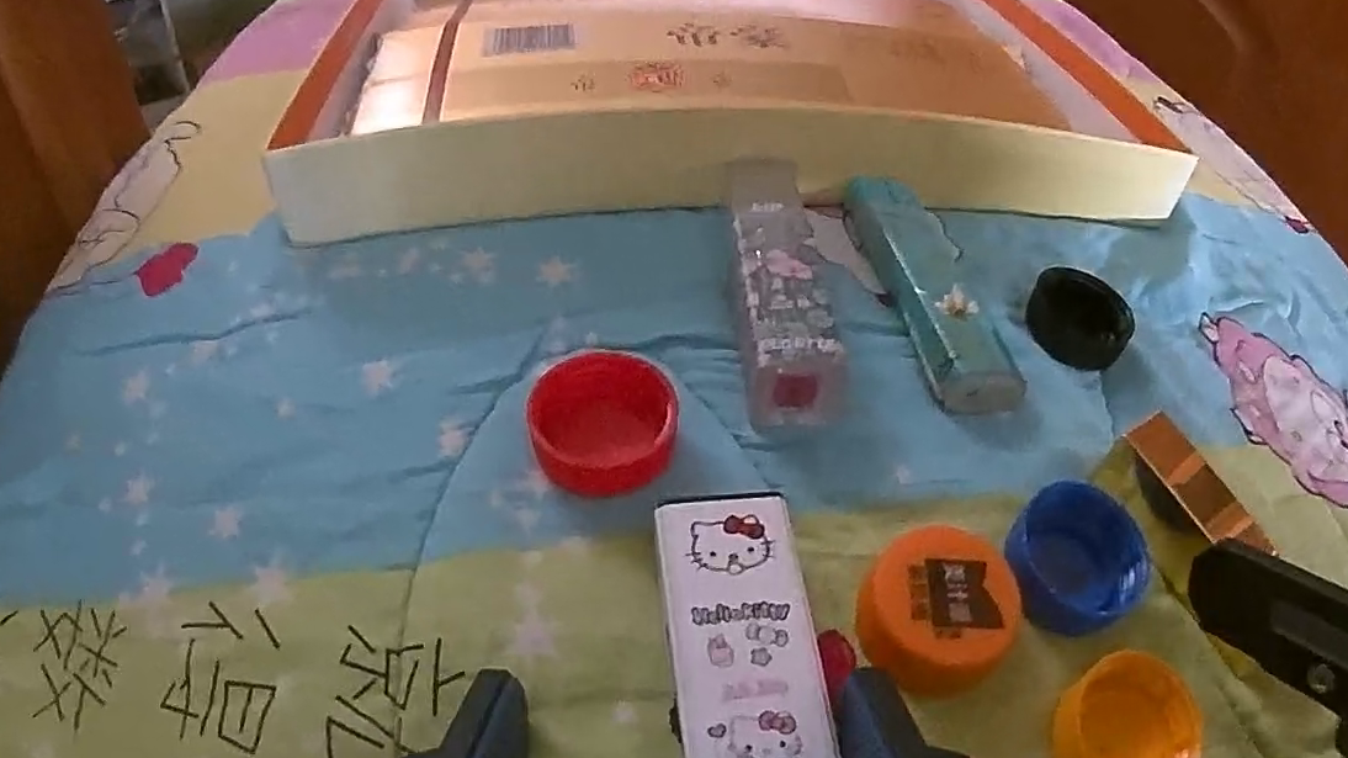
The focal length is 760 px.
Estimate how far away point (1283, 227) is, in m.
0.256
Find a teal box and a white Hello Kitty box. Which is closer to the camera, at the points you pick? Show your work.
Teal box: at (948, 313), depth ≈ 17.3 cm
White Hello Kitty box: at (762, 727), depth ≈ 11.5 cm
Depths: 11.5 < 17.3
Closer to the camera: white Hello Kitty box
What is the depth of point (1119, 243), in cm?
21.5
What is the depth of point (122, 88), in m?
0.220
